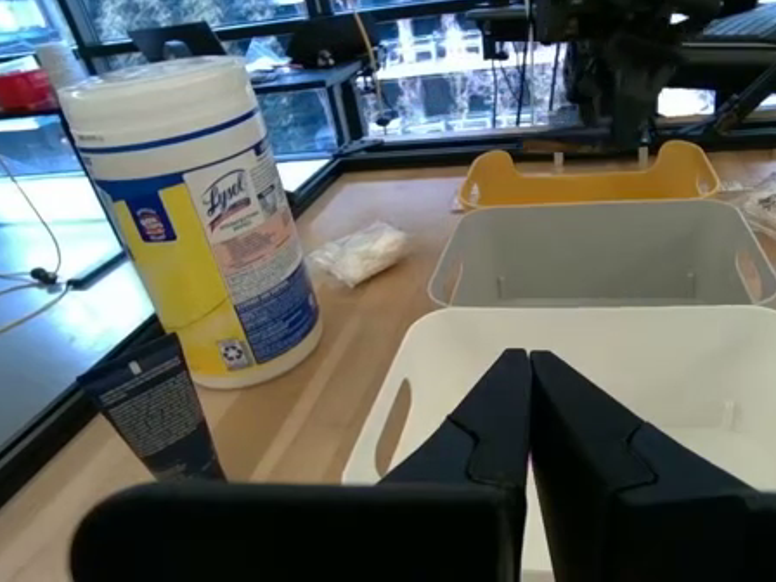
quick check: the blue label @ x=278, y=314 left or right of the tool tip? left
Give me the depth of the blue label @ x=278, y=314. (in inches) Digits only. 15.5
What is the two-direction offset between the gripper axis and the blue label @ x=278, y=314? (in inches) left by 5.8, down by 4.1
